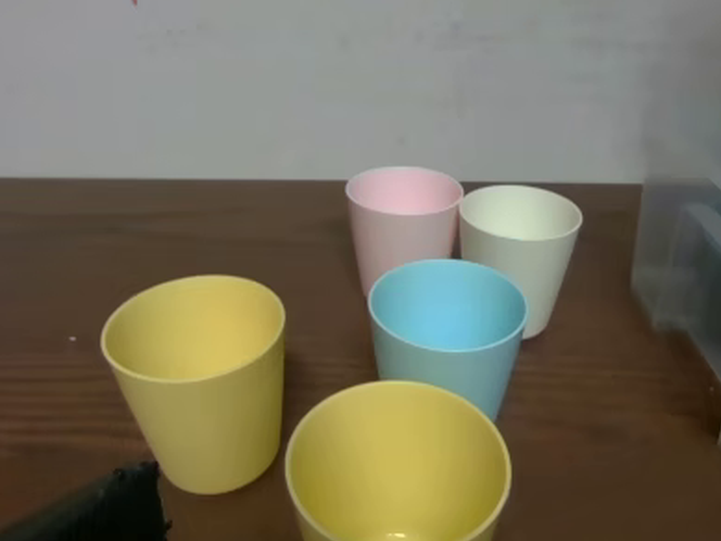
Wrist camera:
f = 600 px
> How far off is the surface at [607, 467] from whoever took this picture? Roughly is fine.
About 12 in.
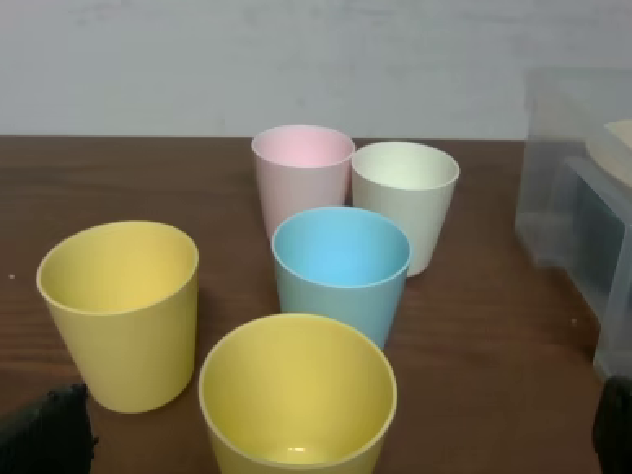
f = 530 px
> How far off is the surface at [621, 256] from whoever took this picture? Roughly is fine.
About 11 in.
